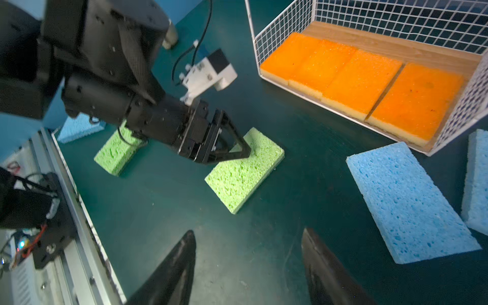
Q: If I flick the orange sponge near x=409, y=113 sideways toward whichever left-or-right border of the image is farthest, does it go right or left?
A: Left.
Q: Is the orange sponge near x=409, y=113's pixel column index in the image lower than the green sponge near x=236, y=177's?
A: No.
